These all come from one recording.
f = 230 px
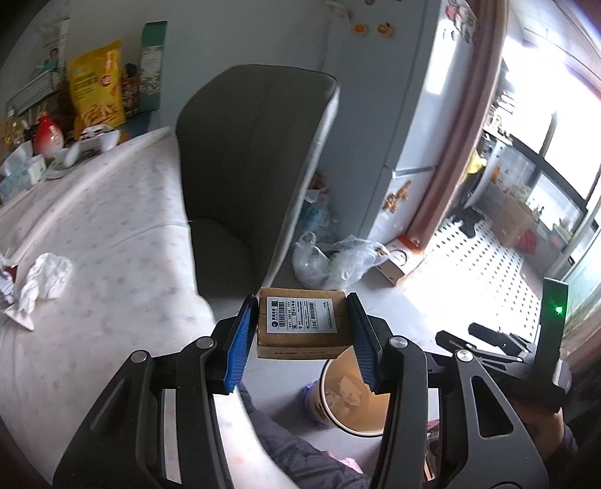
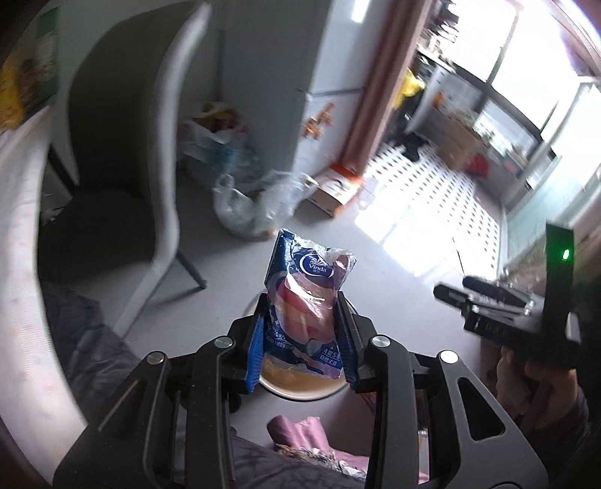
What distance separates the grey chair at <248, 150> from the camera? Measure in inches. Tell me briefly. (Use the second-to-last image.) About 20.2 in from the camera.
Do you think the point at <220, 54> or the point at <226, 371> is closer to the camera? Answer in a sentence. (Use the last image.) The point at <226, 371> is nearer the lens.
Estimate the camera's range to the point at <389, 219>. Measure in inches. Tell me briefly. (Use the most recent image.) Estimated at 48.6 in.
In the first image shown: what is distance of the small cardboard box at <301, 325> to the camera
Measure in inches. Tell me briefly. Approximately 4.0 in.
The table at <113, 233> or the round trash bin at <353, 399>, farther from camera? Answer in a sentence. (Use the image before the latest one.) That would be the round trash bin.
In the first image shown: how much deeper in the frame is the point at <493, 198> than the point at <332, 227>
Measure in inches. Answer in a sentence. That's about 32.9 in.
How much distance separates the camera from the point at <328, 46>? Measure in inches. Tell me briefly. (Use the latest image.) Depth: 21.3 in.
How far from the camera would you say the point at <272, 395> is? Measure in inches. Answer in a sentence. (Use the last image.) I'd estimate 25.7 in.
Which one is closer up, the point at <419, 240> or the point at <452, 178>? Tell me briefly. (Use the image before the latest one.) The point at <452, 178>.
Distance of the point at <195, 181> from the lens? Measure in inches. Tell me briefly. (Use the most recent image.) Roughly 42.9 in from the viewpoint.
